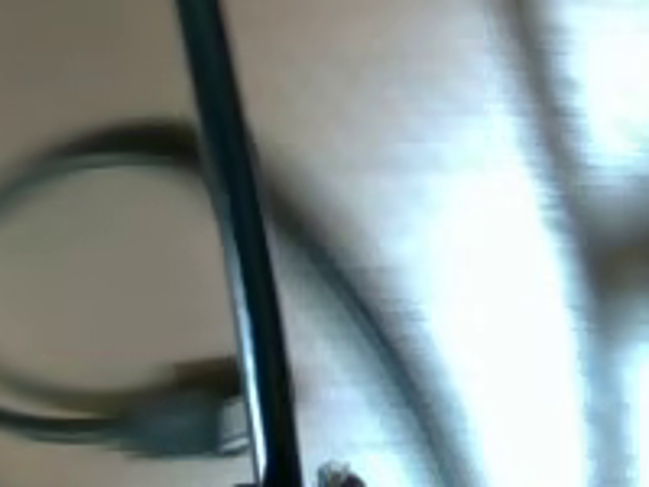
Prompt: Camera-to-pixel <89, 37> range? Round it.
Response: It's about 14 cm away.

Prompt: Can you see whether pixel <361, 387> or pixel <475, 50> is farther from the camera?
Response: Pixel <361, 387> sits farther back.

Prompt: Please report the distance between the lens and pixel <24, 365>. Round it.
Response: Roughly 19 cm.

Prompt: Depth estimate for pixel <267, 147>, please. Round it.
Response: Somewhere near 13 cm.

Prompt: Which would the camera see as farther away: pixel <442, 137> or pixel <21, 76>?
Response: Pixel <21, 76> is further away.

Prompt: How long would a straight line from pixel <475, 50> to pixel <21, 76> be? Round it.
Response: About 8 cm.

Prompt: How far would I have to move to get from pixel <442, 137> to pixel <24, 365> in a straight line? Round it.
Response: approx 10 cm

